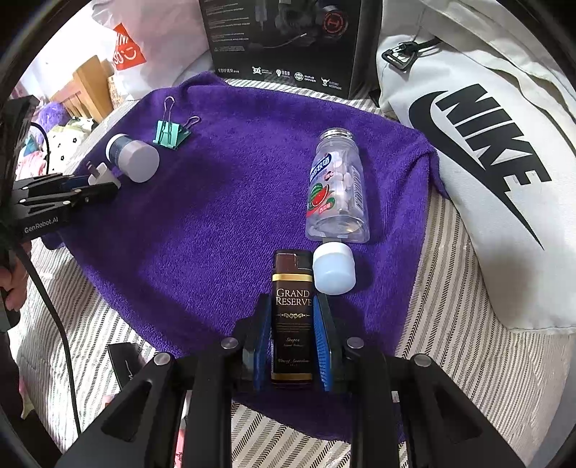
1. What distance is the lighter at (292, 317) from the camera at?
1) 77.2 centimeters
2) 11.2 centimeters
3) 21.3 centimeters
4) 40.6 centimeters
2)
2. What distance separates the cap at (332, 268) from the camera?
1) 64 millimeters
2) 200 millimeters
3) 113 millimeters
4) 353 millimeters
3)
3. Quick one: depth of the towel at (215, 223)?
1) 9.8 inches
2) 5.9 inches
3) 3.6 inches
2)
